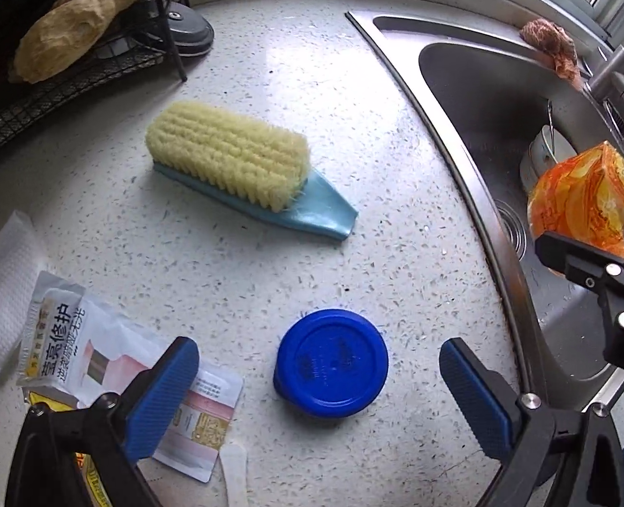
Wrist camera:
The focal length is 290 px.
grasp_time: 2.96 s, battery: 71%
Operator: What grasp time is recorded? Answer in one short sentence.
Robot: The recorded grasp time is 2.96 s.
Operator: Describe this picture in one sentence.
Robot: A gripper with blue-padded fingers reaches over a speckled white kitchen counter holding a scrub brush, a round blue-topped container and some packets, next to a metal sink.
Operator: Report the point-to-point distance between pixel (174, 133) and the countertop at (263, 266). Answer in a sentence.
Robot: The direct distance between pixel (174, 133) and the countertop at (263, 266) works out to 8 centimetres.
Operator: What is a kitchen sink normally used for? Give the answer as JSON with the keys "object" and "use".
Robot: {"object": "kitchen sink", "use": "washing dishes, food and hands"}
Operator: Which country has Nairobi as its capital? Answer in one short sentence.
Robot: Nairobi is the capital of Kenya.
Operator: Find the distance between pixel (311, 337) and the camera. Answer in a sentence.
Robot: Seen from the camera, pixel (311, 337) lies at a depth of 11 centimetres.
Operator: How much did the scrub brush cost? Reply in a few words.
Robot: Can't tell from the photo.
